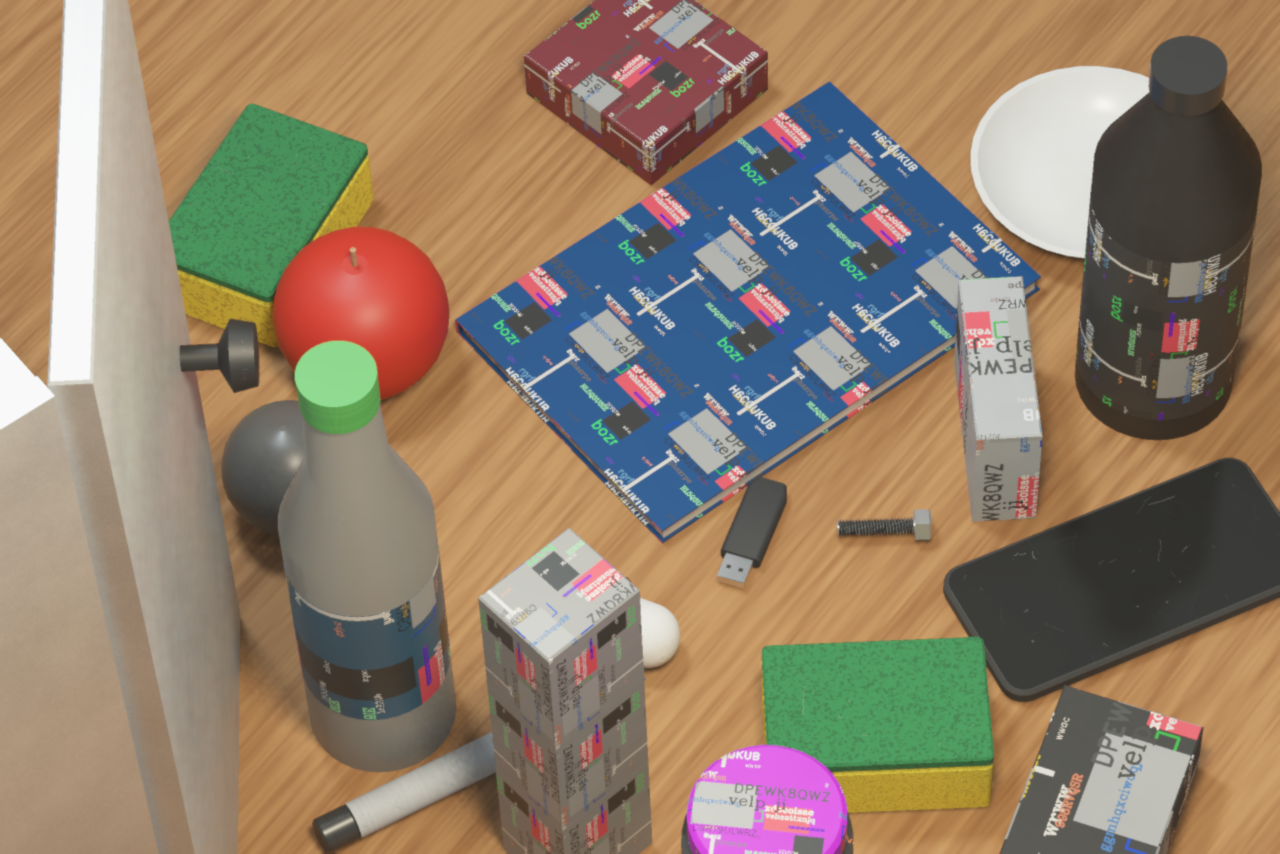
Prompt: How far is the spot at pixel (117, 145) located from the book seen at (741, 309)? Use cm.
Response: 49

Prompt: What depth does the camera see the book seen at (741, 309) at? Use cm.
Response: 191

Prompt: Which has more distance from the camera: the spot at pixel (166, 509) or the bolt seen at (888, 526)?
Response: bolt seen at (888, 526)

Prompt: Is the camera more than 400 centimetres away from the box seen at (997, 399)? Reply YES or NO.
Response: NO

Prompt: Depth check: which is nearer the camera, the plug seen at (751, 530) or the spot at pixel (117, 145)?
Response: spot at pixel (117, 145)

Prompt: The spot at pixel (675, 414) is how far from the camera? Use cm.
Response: 188

